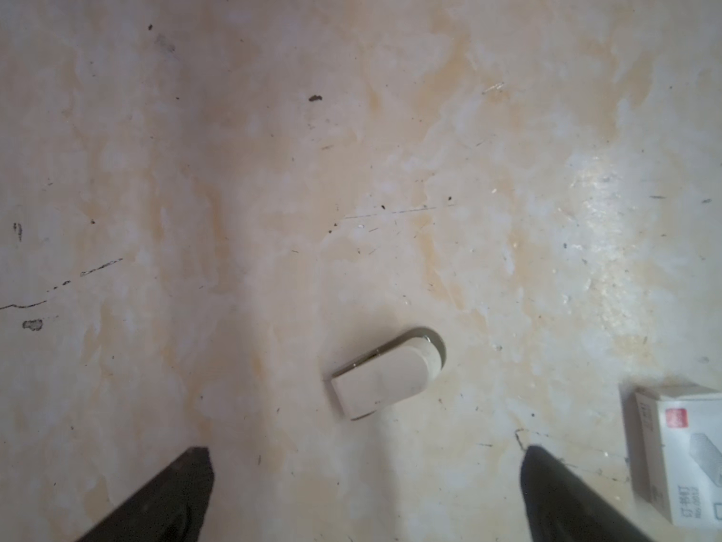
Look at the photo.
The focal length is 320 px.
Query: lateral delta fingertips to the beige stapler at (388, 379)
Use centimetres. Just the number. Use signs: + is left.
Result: -1.3
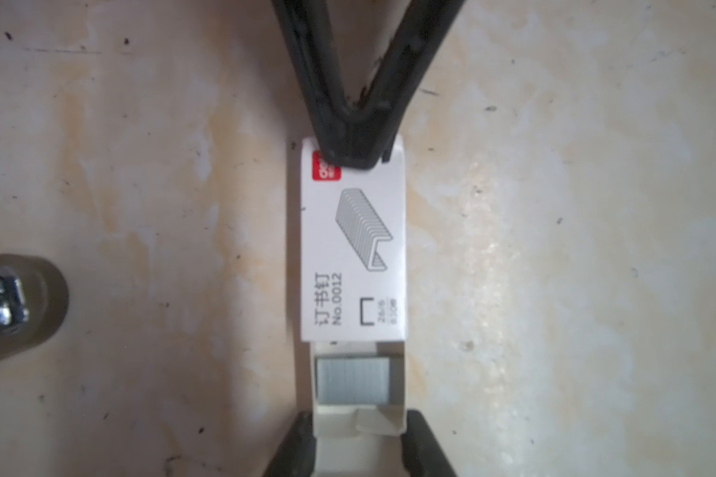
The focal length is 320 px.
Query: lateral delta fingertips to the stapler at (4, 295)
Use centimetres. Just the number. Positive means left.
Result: +10.1
